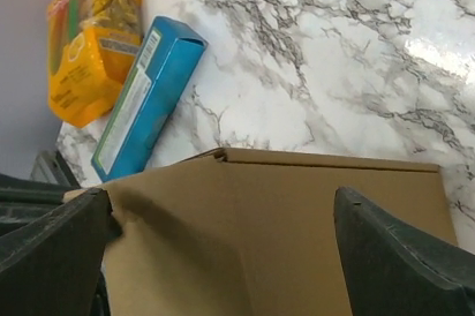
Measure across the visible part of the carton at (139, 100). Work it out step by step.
Physical size ≈ 5.5 cm
Edge pixels: (122, 92), (169, 115)
Size in pixels = √((169 − 122)² + (115 − 92)²) = 52 px
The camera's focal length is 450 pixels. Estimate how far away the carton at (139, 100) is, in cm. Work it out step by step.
Distance = focal length × physical size ÷ size in pixels = 450 × 5.5 ÷ 52 = 47.6 cm
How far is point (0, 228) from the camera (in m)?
0.16
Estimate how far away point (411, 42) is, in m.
0.30
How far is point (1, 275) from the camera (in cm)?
8.1
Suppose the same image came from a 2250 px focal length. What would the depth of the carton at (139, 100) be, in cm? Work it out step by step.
Distance = focal length × physical size ÷ size in pixels = 2250 × 5.5 ÷ 52 = 238.0 cm
